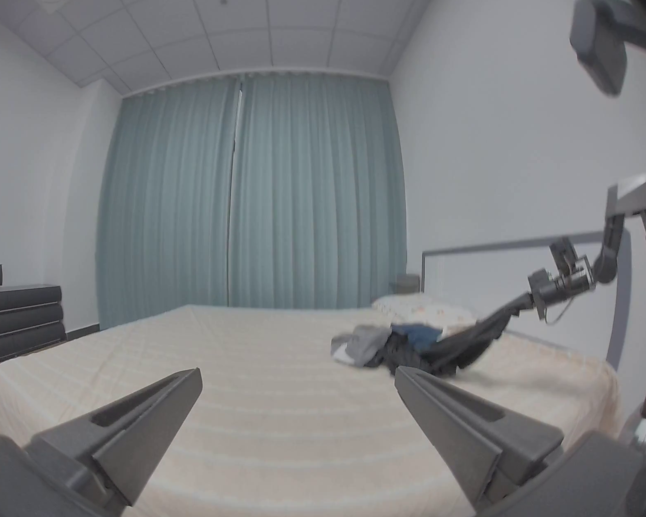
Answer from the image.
[request] Is it the case that the surface at (368, 150) is closer to the camera than the surface at (463, 222)? Return a boolean.
[reply] false
[request] Could you estimate how far the surface at (331, 326) is from the camera (metres)? No need to be exact. Tell me briefly.
[reply] The camera is 1.1 meters from the surface at (331, 326).
[request] Say the depth of the surface at (258, 289). (in metres) No need to be exact. Tell me briefly.
[reply] Maybe 1.8 meters.
[request] Is the surface at (303, 307) further back in the scene than the surface at (148, 356)? Return a boolean.
[reply] true
[request] How far does the surface at (332, 180) lie from the point of view of this shot (metres)? No need to be exact. Tell me briefly.
[reply] About 2.0 meters from the camera.
[request] If you stretched a string from the surface at (332, 180) straight to the surface at (368, 150), how long would it be (metres)? No need to be exact. Tell me briefly.
[reply] It's about 0.5 meters.
